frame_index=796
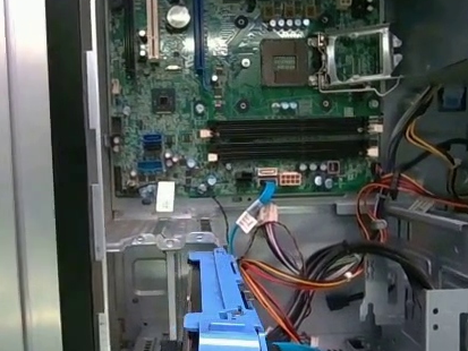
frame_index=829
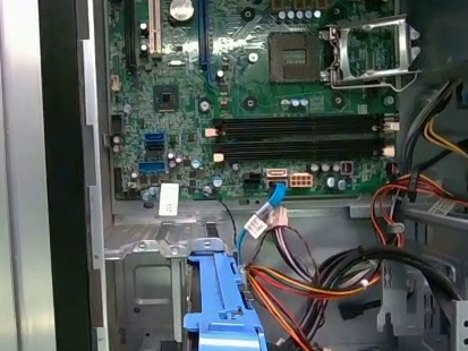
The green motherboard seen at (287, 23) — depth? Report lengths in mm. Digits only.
386

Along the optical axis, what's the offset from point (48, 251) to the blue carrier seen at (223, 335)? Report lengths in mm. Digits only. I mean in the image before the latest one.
-293

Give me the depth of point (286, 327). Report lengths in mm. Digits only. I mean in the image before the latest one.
357

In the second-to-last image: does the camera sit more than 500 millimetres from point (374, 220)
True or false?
false

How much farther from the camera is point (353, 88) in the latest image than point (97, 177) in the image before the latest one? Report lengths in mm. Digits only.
139

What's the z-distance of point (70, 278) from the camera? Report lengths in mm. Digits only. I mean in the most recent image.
224

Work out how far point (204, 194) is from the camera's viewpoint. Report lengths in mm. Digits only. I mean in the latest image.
384

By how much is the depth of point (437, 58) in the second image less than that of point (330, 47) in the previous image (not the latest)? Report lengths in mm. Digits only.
59

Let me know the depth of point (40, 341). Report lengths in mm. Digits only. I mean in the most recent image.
396

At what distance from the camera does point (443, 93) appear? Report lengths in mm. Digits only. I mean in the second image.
383

